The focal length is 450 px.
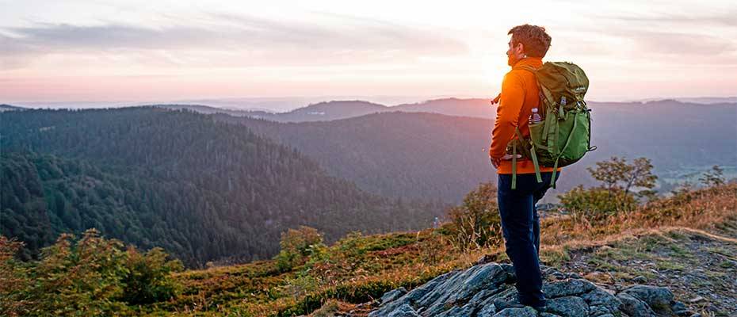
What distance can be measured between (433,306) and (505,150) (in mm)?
2483

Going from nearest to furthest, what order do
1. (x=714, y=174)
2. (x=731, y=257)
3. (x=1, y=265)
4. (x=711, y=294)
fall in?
(x=711, y=294) < (x=731, y=257) < (x=1, y=265) < (x=714, y=174)

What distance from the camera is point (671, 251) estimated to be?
750 cm

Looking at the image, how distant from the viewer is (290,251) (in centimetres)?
2062

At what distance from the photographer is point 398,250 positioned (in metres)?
15.3

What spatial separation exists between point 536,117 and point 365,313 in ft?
12.4

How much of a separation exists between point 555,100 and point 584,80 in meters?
0.44

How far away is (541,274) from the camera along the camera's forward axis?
18.1 feet

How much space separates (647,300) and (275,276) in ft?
50.1

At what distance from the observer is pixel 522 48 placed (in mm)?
4566

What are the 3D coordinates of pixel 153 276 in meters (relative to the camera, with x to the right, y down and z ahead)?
(-8.36, 4.60, 17.33)

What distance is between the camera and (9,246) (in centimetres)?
1181

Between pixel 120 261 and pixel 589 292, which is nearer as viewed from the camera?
pixel 589 292

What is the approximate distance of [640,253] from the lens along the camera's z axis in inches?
284

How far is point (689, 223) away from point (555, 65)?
774 centimetres

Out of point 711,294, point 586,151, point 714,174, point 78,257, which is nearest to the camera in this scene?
point 586,151

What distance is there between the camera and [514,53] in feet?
15.3

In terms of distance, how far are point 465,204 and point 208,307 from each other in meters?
8.53

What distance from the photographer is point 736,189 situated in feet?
49.2

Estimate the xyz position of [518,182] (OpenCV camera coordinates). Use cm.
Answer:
(153, 25, 454)

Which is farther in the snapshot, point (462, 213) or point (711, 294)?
point (462, 213)

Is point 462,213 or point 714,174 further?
point 714,174

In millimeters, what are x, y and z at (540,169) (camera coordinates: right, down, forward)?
(1741, 109, 4527)
